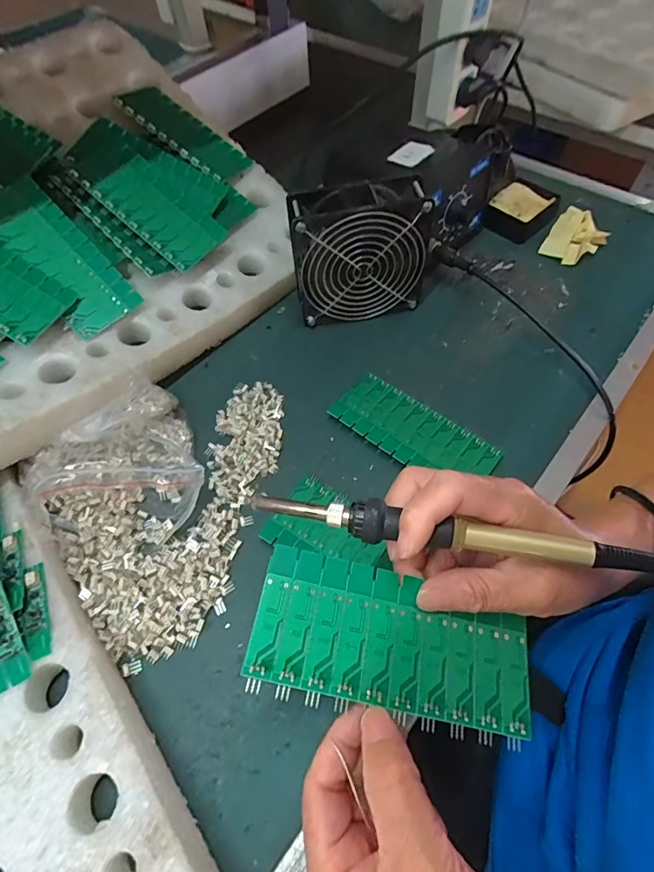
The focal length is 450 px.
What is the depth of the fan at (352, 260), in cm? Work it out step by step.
Edge pixels: (364, 180), (364, 321)
Physical span ≈ 13.2 cm
Apparent span = 321 − 180 = 141 px
Distance from the camera = focal length × physical span / apparent span = 450 × 13.2 / 141 = 42.1 cm
